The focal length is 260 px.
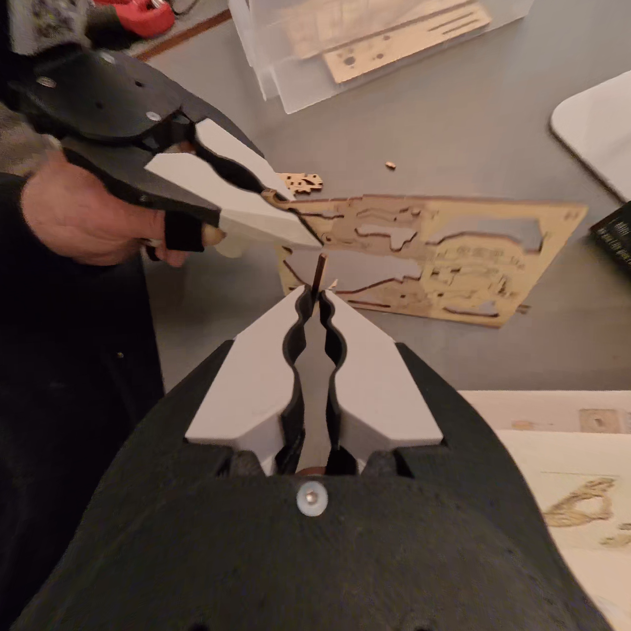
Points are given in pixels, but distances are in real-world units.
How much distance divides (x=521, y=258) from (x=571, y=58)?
10.44 inches

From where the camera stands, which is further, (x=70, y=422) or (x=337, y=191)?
(x=337, y=191)

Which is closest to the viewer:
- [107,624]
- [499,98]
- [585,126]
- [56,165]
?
[107,624]

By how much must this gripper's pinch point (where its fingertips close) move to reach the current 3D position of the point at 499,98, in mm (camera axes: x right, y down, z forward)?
(173, -189, 97)

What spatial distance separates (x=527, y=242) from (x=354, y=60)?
267mm

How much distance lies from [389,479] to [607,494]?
155 millimetres

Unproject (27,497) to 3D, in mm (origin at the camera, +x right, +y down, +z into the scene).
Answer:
(-172, 109, 158)

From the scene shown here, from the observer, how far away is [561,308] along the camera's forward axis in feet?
0.615

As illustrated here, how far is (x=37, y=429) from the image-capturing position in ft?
0.573

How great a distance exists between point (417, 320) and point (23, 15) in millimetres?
249

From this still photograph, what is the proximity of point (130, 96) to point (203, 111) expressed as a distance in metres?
0.039

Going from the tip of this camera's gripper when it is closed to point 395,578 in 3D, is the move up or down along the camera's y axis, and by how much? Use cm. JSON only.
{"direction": "down", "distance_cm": 5.5}

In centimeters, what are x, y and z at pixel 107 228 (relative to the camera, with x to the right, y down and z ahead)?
(-12.7, -5.3, 16.2)

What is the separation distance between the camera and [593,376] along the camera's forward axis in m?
0.172

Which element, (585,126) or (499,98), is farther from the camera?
(499,98)

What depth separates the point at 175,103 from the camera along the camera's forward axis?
0.152 m

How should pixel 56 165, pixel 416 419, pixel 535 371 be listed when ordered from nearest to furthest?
pixel 416 419
pixel 56 165
pixel 535 371

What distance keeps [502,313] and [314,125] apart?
260 millimetres

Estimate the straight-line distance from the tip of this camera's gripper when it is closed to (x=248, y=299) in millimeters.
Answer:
102

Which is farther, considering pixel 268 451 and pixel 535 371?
pixel 535 371

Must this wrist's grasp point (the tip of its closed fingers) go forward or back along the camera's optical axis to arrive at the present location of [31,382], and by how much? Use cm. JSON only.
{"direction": "forward", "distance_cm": 3.2}

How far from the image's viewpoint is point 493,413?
0.508 ft

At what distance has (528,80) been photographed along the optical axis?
9.82 inches

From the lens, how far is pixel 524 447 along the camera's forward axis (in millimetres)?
123

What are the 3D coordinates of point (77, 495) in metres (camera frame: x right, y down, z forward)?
(-0.160, 0.121, 0.178)

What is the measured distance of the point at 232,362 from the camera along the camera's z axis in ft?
0.280

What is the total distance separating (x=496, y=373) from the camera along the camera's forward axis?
183mm
